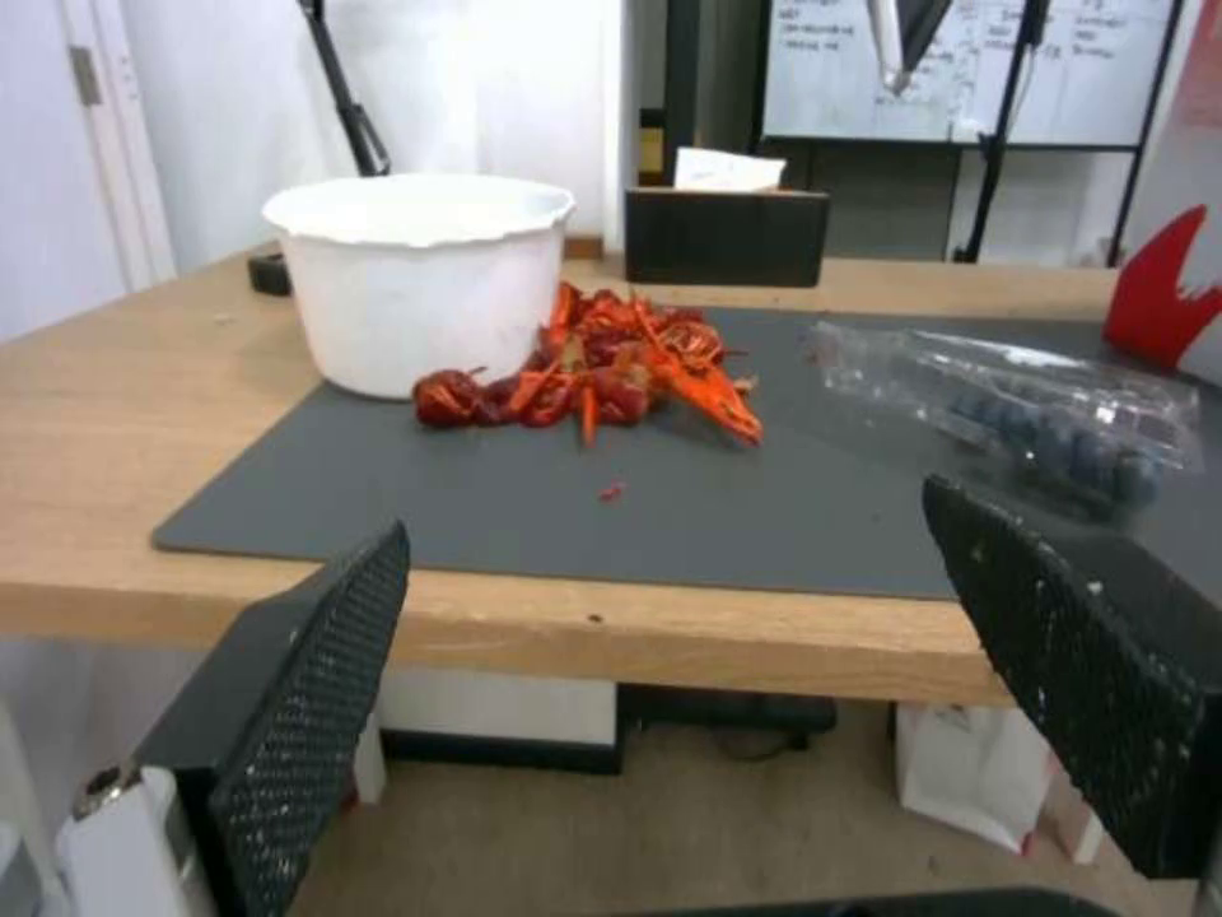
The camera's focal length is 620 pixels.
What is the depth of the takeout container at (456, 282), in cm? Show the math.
True span ≈ 18.8 cm
Edge pixels: (295, 294), (558, 275)
Apparent span = √((558 − 295)² + (294 − 275)²) = 264 px
Depth = focal length × true span / apparent span = 620 × 18.8 / 264 = 44.2 cm
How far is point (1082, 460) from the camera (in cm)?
32.9
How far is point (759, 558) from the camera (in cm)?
30.6
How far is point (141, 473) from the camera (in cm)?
36.8
